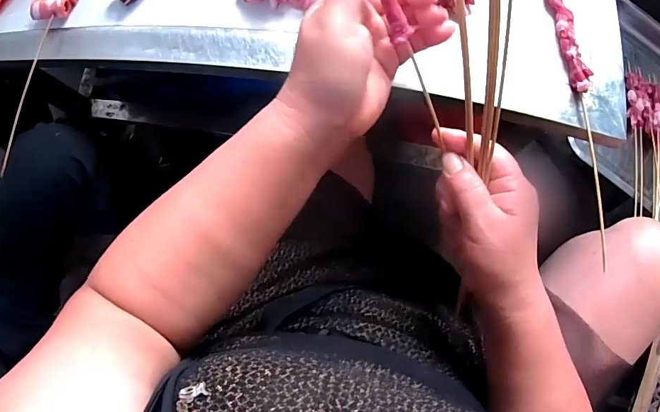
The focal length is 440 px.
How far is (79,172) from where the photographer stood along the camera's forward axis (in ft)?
1.325

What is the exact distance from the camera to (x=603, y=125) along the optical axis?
31.5cm

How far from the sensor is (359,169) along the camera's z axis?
543mm

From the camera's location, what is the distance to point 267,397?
0.205 meters

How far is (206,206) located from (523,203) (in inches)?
8.39

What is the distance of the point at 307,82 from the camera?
0.808 feet

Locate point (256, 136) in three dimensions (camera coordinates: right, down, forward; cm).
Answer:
(-4.5, -4.2, 26.2)

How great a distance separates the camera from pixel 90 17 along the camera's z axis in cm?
36.9

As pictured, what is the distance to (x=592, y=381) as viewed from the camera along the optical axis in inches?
12.72

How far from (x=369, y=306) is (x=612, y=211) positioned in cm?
75.7

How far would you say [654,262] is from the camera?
32.0 centimetres

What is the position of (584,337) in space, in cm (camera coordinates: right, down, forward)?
(23.4, 11.9, 33.8)

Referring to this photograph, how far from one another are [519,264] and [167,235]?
23.4cm

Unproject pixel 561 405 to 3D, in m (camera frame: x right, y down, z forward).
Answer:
(0.179, 0.151, 0.275)

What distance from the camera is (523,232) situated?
0.923 feet
